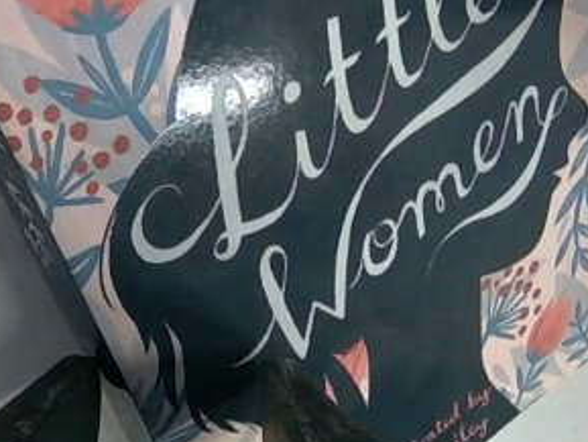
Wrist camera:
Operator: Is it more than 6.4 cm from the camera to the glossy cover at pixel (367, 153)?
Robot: yep
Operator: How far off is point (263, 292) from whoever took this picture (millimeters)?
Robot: 146
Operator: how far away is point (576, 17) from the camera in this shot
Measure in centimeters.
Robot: 17.7
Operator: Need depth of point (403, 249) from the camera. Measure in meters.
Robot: 0.167
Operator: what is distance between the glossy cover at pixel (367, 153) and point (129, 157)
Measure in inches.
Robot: 2.0
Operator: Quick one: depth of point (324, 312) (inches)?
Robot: 6.2
